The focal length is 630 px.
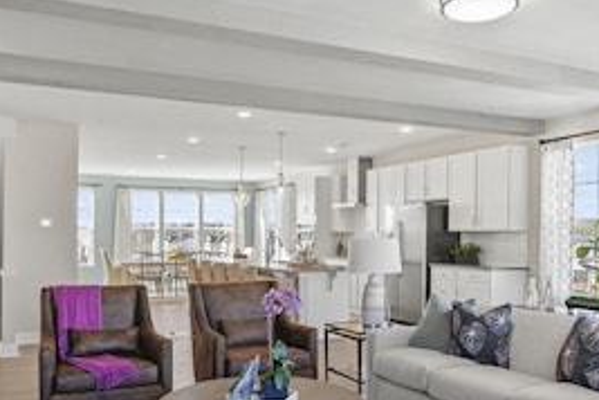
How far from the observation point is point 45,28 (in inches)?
158

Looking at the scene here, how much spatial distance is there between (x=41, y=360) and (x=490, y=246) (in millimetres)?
5776

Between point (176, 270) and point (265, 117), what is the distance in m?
6.33

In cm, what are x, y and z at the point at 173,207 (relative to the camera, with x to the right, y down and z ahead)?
(-290, 23, 1456)

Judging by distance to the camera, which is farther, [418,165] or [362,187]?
[362,187]

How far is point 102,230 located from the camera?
13.8 m

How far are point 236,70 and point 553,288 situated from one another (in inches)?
165

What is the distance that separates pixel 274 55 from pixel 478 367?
256 cm

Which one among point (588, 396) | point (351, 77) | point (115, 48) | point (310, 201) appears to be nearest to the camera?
point (588, 396)

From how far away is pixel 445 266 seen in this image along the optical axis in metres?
7.91

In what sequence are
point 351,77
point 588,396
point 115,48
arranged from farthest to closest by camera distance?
1. point 351,77
2. point 115,48
3. point 588,396

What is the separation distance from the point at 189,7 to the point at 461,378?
2.59 metres

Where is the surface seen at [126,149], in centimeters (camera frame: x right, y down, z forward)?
(-266, -75, 974)

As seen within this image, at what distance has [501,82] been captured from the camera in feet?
16.1

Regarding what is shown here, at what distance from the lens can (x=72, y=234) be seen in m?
7.14

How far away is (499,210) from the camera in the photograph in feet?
24.1

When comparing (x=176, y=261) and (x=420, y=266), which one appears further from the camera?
(x=176, y=261)

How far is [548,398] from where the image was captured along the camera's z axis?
3.08 m

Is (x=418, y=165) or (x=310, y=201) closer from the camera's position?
(x=418, y=165)

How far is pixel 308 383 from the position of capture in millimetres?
3407

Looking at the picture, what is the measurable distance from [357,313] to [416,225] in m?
1.55

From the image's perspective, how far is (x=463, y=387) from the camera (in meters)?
3.52

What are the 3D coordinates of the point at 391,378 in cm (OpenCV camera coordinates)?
(63, 122, 417)
